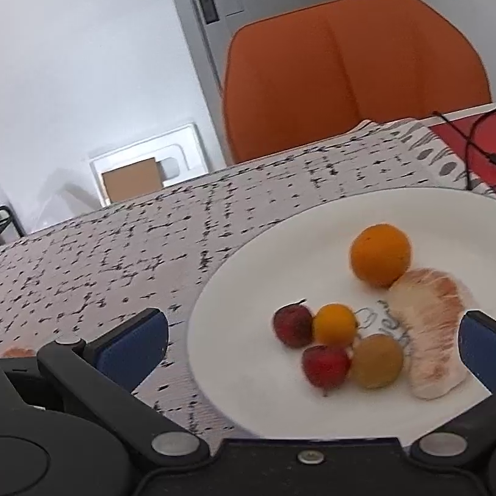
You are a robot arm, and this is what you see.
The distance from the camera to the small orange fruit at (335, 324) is 233 mm.
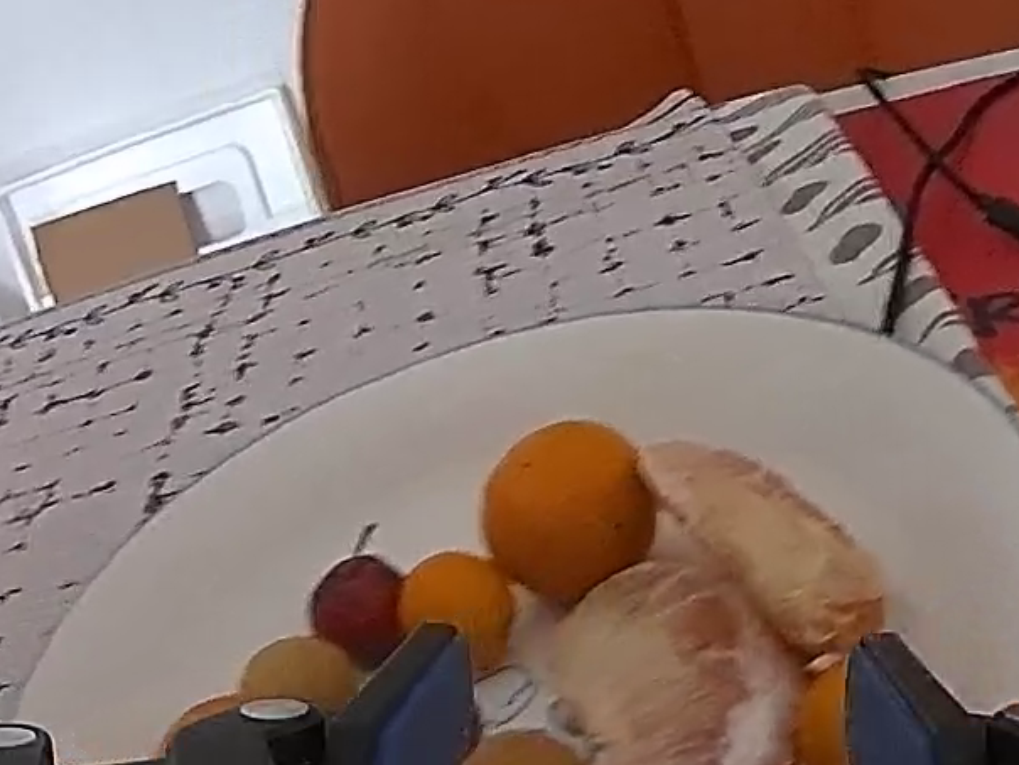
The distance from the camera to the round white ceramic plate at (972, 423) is 235 mm.
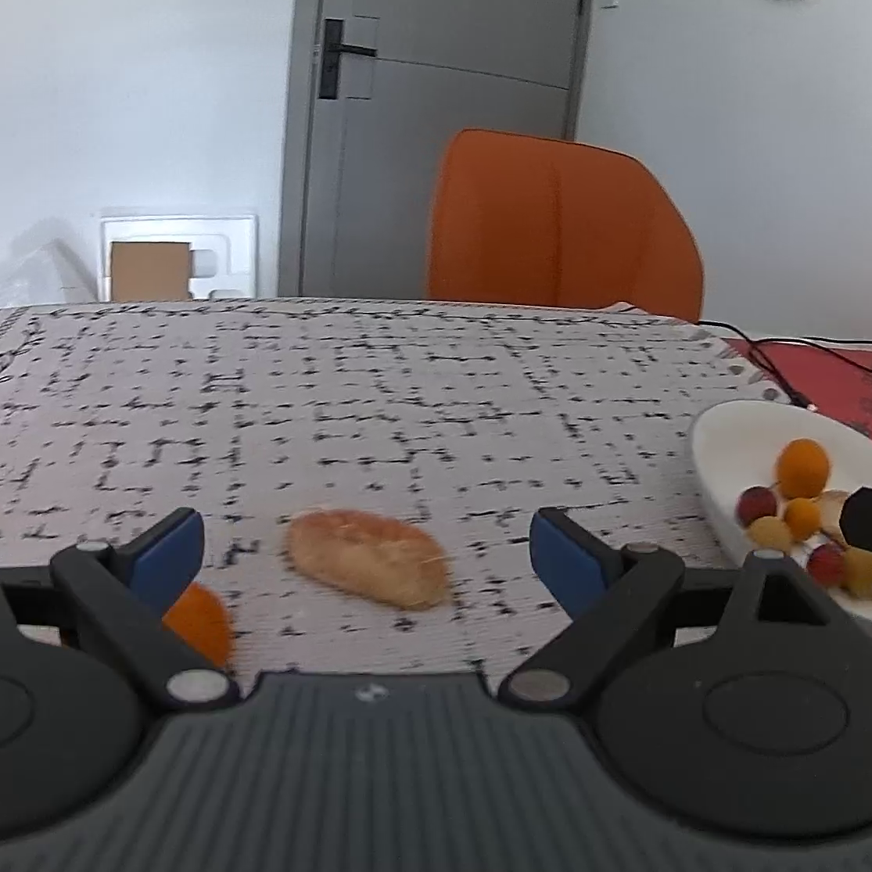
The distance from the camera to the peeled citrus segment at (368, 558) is 225 mm.
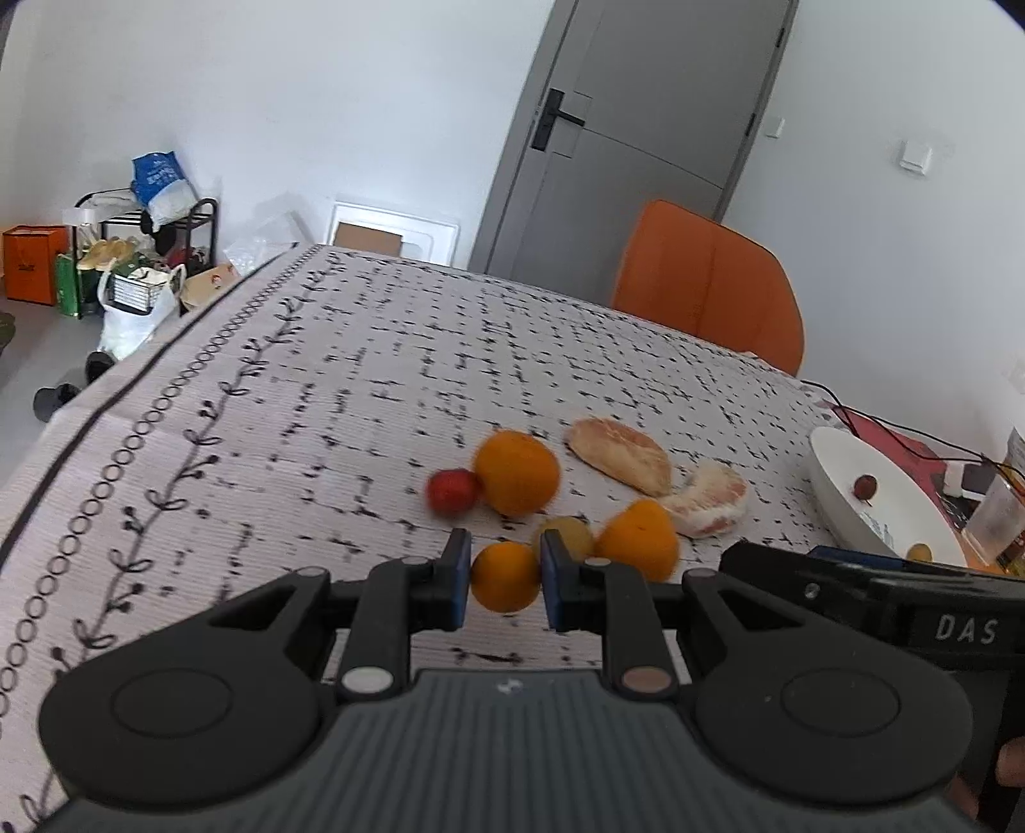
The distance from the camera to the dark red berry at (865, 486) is 338 mm.
